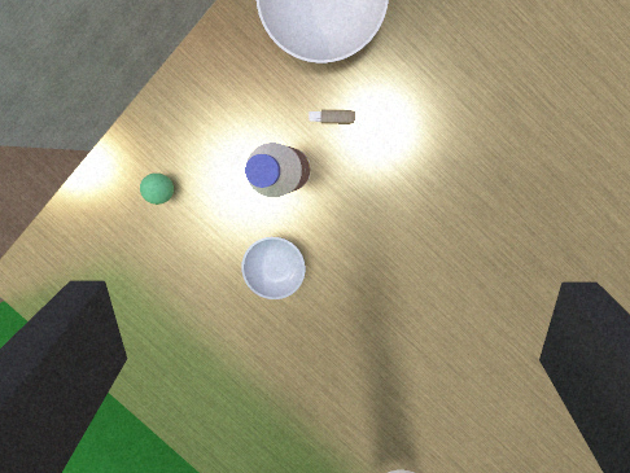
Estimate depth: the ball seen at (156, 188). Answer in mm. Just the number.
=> 535
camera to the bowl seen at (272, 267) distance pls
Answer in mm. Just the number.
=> 574
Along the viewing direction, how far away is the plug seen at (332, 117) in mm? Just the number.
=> 528
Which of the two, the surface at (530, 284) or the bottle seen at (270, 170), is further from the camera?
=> surface at (530, 284)
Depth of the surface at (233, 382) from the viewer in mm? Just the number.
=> 609
